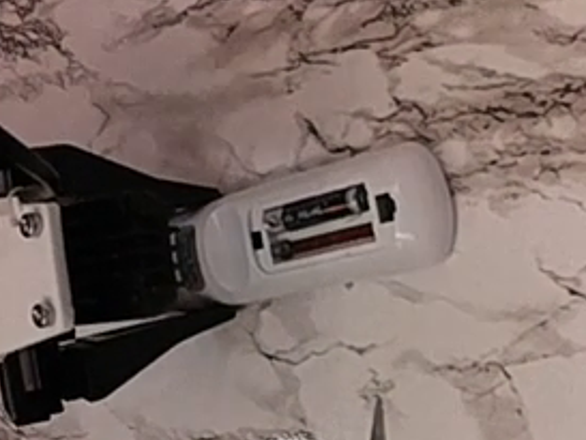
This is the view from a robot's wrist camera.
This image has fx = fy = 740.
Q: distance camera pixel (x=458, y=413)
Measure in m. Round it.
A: 0.26 metres
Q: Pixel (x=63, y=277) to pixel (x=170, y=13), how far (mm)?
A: 178 millimetres
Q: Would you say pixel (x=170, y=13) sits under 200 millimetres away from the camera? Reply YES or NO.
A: NO
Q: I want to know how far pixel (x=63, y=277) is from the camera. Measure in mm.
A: 205 millimetres
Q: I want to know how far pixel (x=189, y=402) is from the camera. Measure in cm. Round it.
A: 33 centimetres
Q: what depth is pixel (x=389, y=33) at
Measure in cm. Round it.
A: 28 centimetres
